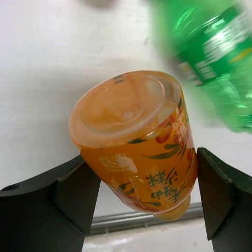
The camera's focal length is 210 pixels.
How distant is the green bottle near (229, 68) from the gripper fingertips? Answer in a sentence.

Measured from the fingertips, the green bottle near (229, 68) is 8.5 cm away.

